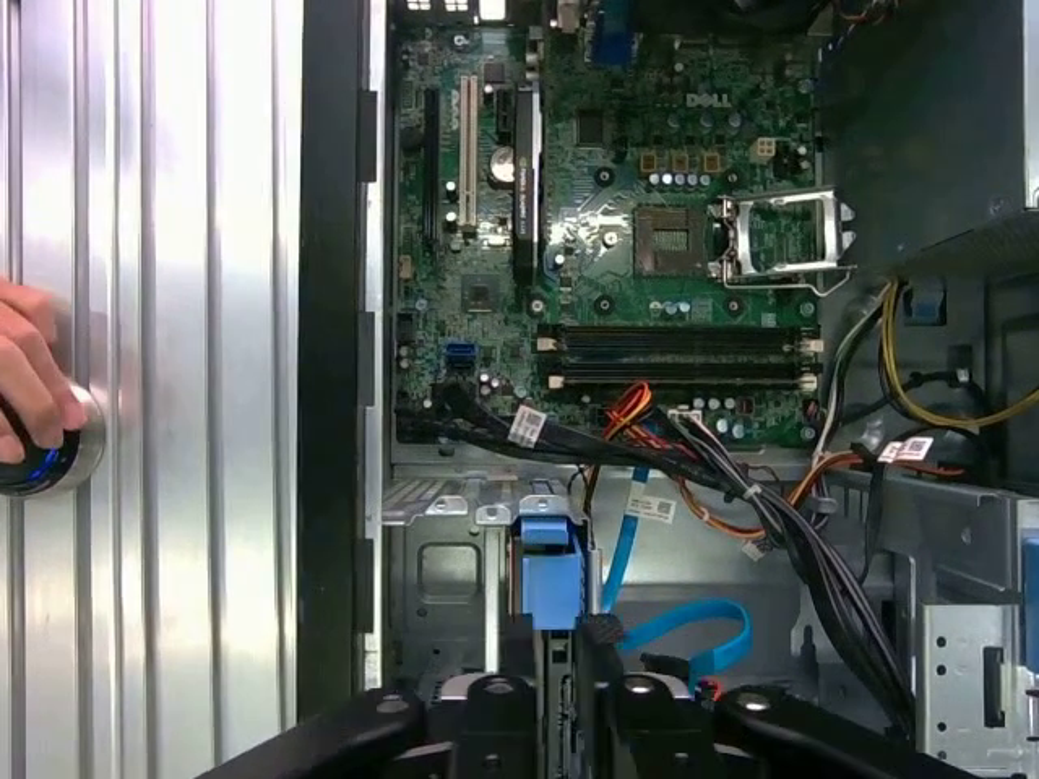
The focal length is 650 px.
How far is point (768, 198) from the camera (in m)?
0.36
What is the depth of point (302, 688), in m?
0.21
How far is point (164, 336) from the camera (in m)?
0.38
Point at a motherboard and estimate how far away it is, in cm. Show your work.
Pixel: (564, 169)
Edges: (605, 406), (608, 53)
Size in the image = sqrt((608 - 605)^2 + (406 - 53)^2) = 353 px
Real size ≈ 20.4 cm
Depth = focal length * real size / size in the image = 650 * 20.4 / 353 = 37.6 cm
